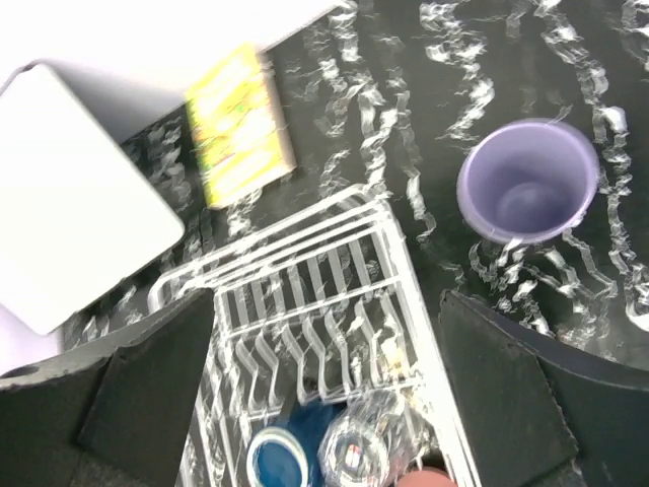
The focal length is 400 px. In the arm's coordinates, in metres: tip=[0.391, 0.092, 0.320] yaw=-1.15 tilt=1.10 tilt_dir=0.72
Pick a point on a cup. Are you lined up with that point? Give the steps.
Cup: pixel (528, 178)
Going straight down, the gripper lands at: (473, 302)
Offset right in the picture ≈ 0.062 m
Offset up in the picture ≈ 0.118 m
Picture right, in the arm's axes = (cos(yaw), sin(yaw)) = (cos(-1.15), sin(-1.15)) = (0.408, -0.913)
Picture up, in the arm's axes = (-sin(yaw), cos(yaw)) = (0.913, 0.408)
Move = offset right × picture right + offset up × picture up = 0.062 × (0.408, -0.913) + 0.118 × (0.913, 0.408) = (0.133, -0.008) m
Goal = tip + move = (0.391, 0.092) + (0.133, -0.008) = (0.524, 0.084) m
Distance to move = √(0.133² + (-0.008)²) = 0.133 m
Lined up (within 0.02 m)? 0.133 ≥ 0.02, so no
